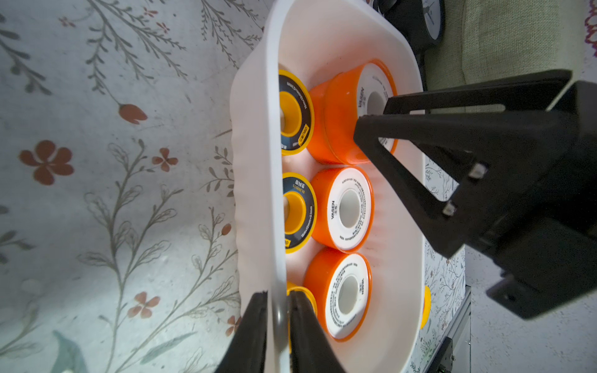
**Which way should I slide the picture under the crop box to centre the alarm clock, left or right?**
Left.

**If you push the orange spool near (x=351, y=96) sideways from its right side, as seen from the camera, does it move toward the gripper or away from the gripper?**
Toward the gripper.

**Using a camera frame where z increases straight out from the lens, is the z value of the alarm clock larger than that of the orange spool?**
Yes.

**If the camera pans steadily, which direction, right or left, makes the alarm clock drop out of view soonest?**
Left.

